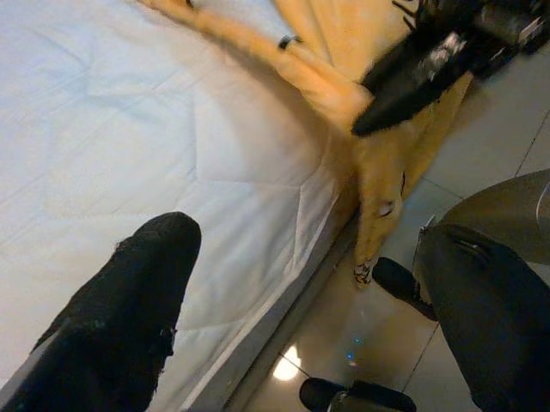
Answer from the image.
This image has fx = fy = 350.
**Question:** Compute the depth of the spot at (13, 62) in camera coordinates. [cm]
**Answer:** roughly 33.0 cm

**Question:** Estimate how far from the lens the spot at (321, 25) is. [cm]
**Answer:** roughly 31.0 cm

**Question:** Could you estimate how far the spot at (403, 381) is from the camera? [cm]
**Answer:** roughly 73.2 cm

